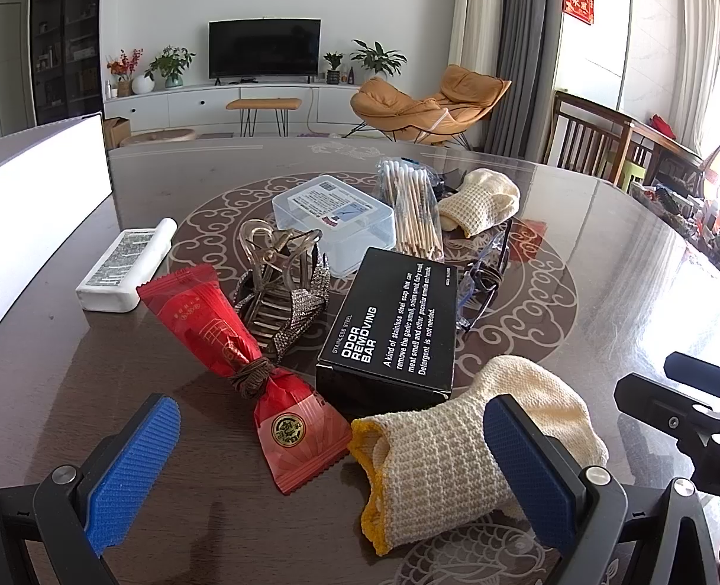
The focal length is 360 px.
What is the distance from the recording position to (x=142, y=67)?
2.16 metres

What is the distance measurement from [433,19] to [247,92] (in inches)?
63.17

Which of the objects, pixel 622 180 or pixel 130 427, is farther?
pixel 622 180

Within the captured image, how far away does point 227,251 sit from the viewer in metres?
0.27

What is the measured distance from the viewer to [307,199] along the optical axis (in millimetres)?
282

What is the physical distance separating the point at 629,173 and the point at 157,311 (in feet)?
7.59

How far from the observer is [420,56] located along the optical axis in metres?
2.50

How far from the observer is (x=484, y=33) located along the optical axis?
83.80 inches

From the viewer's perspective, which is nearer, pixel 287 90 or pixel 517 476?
pixel 517 476

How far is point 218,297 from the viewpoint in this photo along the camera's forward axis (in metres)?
0.18

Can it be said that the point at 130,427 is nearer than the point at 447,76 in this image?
Yes

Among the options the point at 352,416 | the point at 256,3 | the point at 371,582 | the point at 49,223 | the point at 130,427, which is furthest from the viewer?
the point at 256,3

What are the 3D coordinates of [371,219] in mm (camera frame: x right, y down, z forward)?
(8, -52, 260)

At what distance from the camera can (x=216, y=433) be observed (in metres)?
0.15

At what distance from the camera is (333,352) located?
0.17 meters

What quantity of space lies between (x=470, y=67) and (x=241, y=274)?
2.83m

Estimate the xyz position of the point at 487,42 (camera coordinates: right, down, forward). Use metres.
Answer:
(1.006, -1.874, 2.177)

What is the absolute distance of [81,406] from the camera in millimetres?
143

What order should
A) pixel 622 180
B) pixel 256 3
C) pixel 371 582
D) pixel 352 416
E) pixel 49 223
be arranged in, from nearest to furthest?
1. pixel 371 582
2. pixel 352 416
3. pixel 49 223
4. pixel 622 180
5. pixel 256 3

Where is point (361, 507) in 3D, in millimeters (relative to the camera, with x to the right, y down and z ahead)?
(2, 88, 133)

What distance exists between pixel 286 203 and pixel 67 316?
18.7cm

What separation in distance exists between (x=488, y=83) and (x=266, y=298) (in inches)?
85.57

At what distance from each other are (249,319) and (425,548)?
15.0 centimetres
